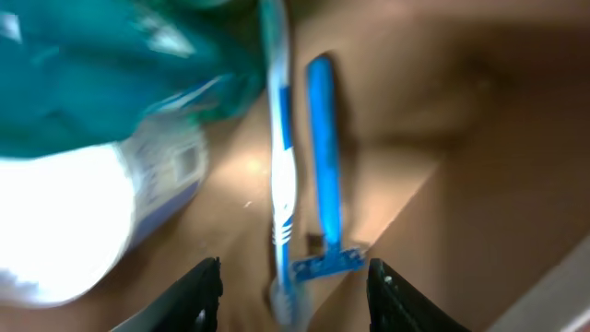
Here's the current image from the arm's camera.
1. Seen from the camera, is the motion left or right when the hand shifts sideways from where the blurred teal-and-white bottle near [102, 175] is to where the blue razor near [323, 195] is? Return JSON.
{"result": "right"}
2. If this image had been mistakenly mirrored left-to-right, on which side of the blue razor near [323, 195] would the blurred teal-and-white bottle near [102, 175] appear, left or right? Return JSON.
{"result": "right"}
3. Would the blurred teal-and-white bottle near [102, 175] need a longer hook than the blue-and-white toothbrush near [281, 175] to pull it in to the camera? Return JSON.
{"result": "no"}
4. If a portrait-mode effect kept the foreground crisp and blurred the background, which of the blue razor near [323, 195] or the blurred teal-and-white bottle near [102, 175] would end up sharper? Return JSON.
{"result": "the blurred teal-and-white bottle"}
